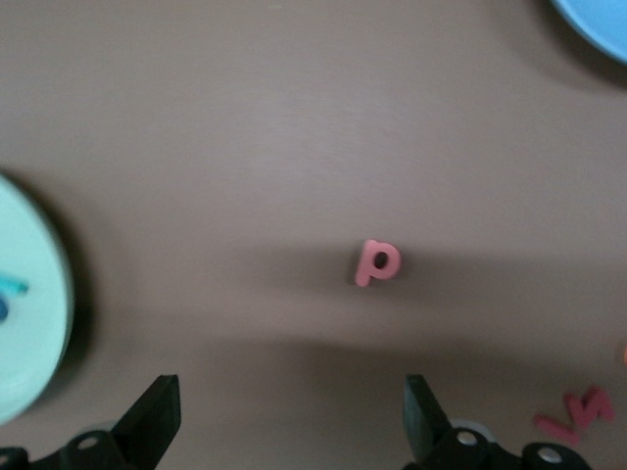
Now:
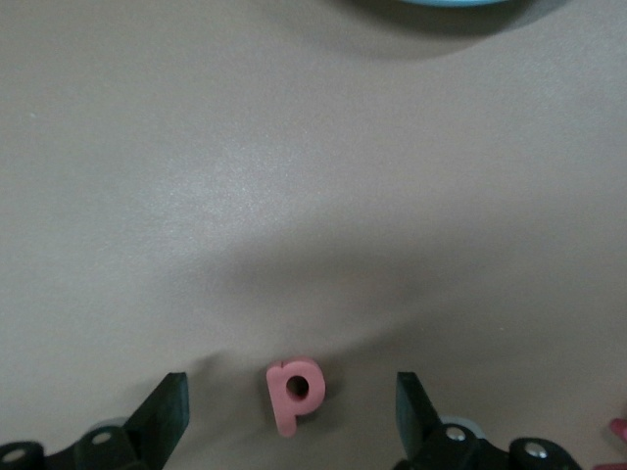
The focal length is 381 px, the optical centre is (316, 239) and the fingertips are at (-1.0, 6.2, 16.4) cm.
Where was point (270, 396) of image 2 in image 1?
[361, 256]
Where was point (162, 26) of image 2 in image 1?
out of view
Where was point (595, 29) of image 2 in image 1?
out of view
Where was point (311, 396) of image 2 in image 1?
[388, 268]
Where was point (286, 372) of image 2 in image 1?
[378, 247]
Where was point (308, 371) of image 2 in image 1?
[392, 253]
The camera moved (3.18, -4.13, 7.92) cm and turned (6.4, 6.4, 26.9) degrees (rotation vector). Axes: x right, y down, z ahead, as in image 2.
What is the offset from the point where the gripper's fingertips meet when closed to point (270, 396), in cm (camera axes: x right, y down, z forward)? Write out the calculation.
In image 1: (361, 256)
Lens distortion: small
Without the rotation = (361, 256) rotated by (-6.4, -6.4, -26.9) degrees = (333, 285)
Disparity in y = 285 - 396 = -111 px
Pixels from centre = 285 - 239 = 46 px
Depth = (focal length * move down - pixels from centre * move ahead) / disparity = (381 * (-4.13) - 46 * 7.92) / (-111) = (-1573.53 - 364.32) / (-111) = -1937.85 / (-111) = 17.5 cm
Right of the camera = (x - centre x) * depth / focal length = (270 - 316) * 17.5 / 381 = -2.1 cm
Down from the camera = (y - centre y) * depth / focal length = (396 - 239) * 17.5 / 381 = 7.2 cm
Offset = (right, down, depth) - fingertips = (-2.1, 7.2, 17.5) - (-1.0, 6.2, 16.4) = (-1.1, 1.0, 1.1) cm
Would closing now pinch that exact spot? maybe
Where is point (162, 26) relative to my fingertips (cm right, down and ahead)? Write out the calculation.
In image 1: out of view, so can't triangulate
Estimated depth ≈ 17.4 cm
Right of the camera = (x - centre x) * depth / focal length = (162 - 316) * 17.4 / 381 = -7.0 cm
Down from the camera = (y - centre y) * depth / focal length = (26 - 239) * 17.4 / 381 = -9.7 cm
Offset = (right, down, depth) - fingertips = (-7.0, -9.7, 17.4) - (-1.0, 6.2, 16.4) = (-6.0, -15.9, 1.0) cm
Would closing now pinch that exact spot? no
